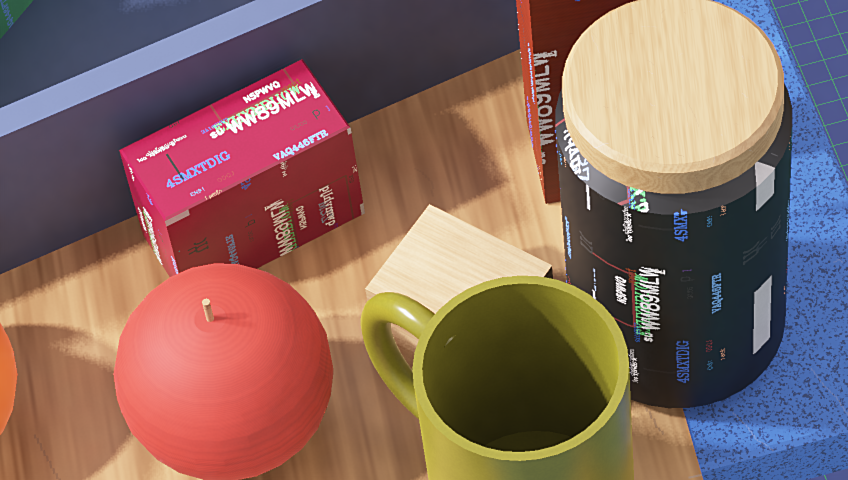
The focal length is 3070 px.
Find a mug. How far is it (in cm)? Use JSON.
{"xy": [510, 381], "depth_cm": 101.4}
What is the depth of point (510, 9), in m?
1.116
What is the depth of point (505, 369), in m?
1.007
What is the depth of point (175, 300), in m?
1.009
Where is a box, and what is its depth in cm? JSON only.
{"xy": [246, 175], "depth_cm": 104.9}
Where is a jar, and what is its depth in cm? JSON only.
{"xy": [679, 192], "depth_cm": 93.9}
